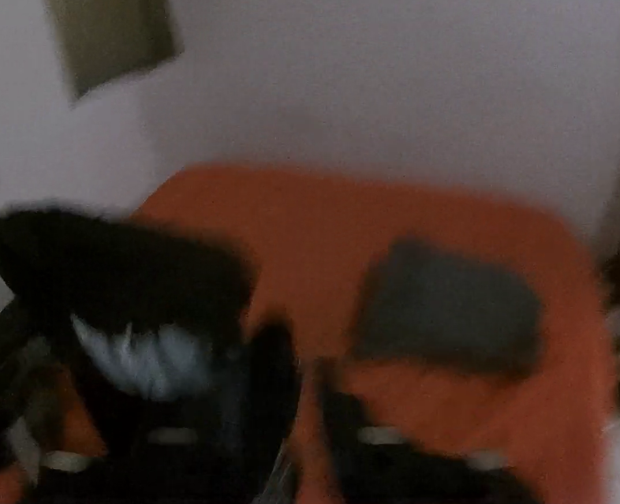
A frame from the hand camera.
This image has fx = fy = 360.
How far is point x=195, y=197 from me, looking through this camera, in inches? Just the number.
45.0

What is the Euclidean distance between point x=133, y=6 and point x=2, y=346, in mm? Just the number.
1221

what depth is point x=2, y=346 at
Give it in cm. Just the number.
54.6

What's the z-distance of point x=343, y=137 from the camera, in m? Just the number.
1.215

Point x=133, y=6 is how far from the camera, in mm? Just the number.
968

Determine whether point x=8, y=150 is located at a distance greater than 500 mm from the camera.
yep

